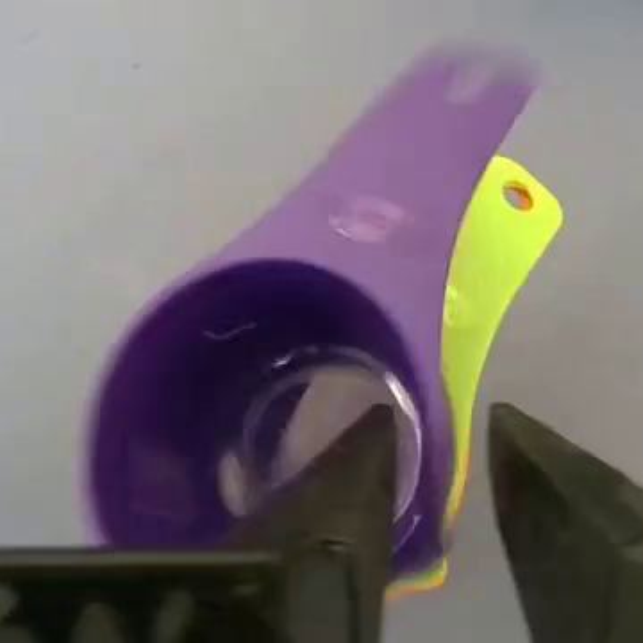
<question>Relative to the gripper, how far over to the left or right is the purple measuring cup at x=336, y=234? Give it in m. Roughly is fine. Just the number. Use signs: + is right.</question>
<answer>-0.02</answer>
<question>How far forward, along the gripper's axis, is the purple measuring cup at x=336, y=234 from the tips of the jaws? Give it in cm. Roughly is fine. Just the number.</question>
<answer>3</answer>
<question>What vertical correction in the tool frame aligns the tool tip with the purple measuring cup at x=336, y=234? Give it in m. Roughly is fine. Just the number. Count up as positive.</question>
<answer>0.03</answer>
